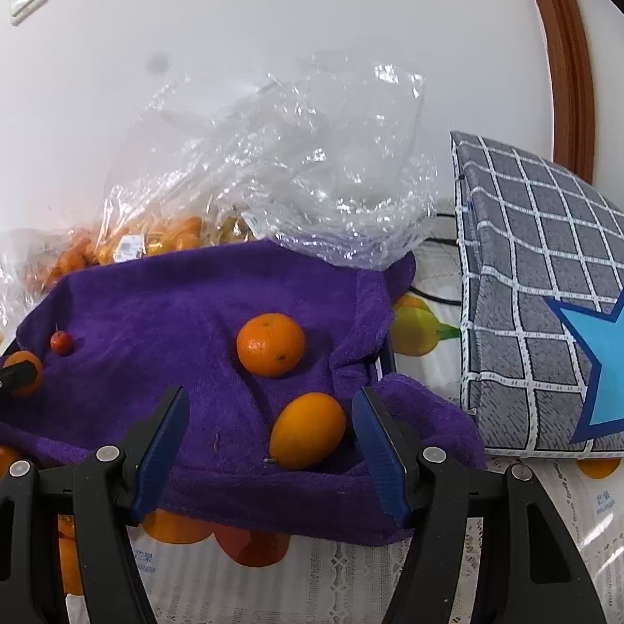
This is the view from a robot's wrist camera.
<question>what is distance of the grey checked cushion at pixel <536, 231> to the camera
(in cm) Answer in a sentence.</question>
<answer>The distance between the lens and the grey checked cushion at pixel <536, 231> is 19.2 centimetres.</answer>
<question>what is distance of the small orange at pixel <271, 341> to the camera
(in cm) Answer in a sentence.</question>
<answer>The distance between the lens and the small orange at pixel <271, 341> is 18.3 centimetres.</answer>
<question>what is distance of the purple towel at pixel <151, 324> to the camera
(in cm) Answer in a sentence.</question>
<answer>The distance between the lens and the purple towel at pixel <151, 324> is 26.6 centimetres.</answer>
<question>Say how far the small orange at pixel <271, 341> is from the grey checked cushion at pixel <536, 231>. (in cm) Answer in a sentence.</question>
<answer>Taking depth into account, the small orange at pixel <271, 341> and the grey checked cushion at pixel <536, 231> are 23.7 centimetres apart.</answer>
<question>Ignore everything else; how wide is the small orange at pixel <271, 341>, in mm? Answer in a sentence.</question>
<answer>The small orange at pixel <271, 341> measures 41 millimetres across.</answer>
